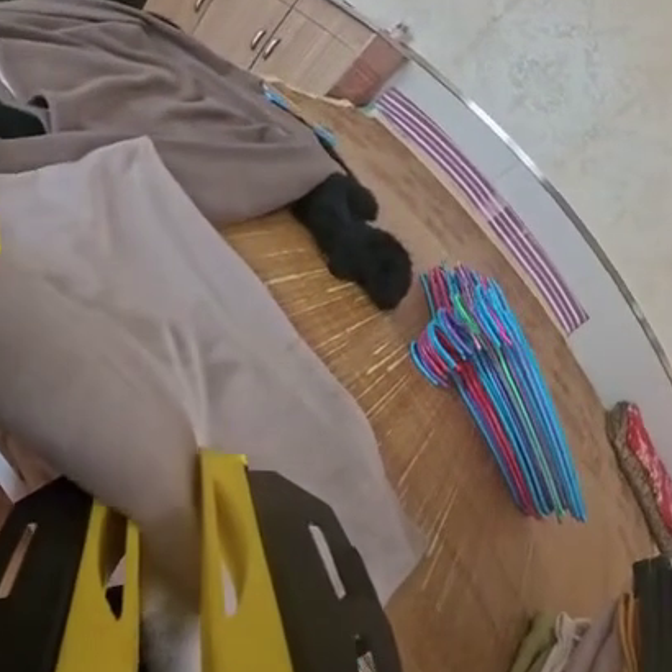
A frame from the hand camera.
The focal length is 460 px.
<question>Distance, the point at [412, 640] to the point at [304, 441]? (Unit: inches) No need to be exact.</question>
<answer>Somewhere around 14 in.</answer>
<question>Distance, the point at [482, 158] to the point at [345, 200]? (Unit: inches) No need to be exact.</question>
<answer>Somewhere around 111 in.</answer>
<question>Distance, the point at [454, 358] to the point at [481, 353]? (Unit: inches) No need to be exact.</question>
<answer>Somewhere around 4 in.</answer>
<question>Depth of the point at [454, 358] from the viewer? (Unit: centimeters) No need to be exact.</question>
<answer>About 116 cm.</answer>
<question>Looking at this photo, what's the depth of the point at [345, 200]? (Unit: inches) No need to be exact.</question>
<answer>48 in, roughly.</answer>
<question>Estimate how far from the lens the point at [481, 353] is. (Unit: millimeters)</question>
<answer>The camera is 1223 mm from the point at [481, 353].</answer>
